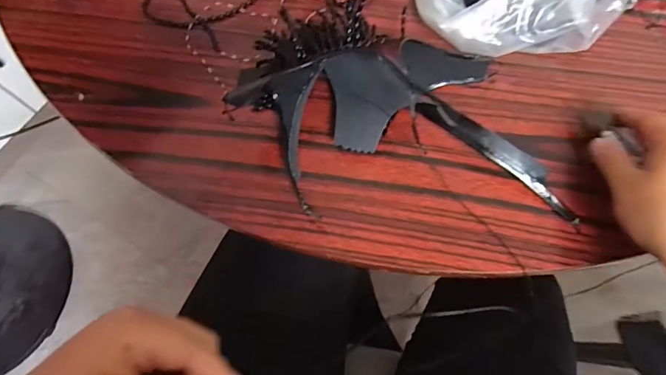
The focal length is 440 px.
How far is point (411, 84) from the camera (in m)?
0.313
